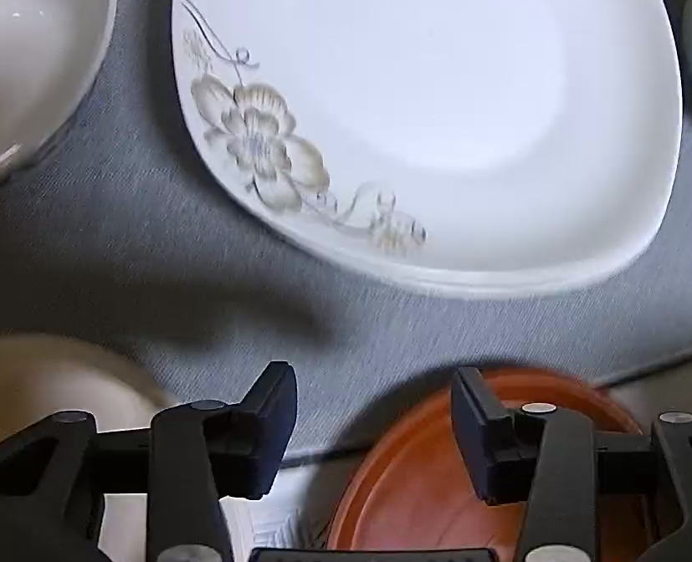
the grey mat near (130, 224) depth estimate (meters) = 0.212
